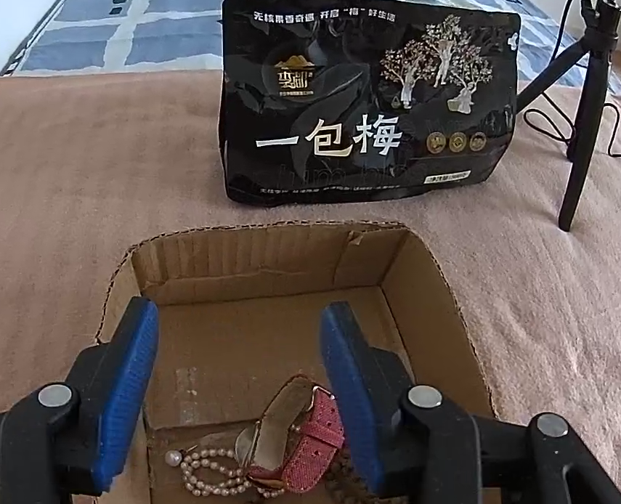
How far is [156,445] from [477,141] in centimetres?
31.3

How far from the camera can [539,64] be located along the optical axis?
23.72 inches

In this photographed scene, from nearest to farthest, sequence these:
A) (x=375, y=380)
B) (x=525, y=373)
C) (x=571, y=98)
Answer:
(x=375, y=380) → (x=525, y=373) → (x=571, y=98)

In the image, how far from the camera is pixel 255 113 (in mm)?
279

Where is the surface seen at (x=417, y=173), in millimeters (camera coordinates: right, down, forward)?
(85, -59, 344)

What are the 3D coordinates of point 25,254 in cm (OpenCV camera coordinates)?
(-19.9, 0.7, 27.0)

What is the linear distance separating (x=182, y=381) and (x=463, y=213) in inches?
10.06

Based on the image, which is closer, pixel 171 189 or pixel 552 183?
pixel 171 189

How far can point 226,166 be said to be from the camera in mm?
303

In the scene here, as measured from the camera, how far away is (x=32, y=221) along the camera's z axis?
0.940 feet

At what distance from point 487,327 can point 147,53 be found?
46.3 centimetres

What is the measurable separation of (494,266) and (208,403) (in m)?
0.232

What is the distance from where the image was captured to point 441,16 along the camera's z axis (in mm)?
273

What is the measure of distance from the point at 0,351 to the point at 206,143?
0.771 ft

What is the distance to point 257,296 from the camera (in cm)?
27.6

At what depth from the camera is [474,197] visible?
0.377 metres

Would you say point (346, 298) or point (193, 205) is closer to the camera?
point (346, 298)

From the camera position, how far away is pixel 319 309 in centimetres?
28.1

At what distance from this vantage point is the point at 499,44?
0.995ft

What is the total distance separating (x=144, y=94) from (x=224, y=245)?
237 mm

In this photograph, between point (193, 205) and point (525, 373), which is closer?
point (525, 373)

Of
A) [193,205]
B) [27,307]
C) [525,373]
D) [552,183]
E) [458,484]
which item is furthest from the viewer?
[552,183]

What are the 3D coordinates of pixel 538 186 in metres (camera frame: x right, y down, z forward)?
(0.230, -0.058, 0.404)
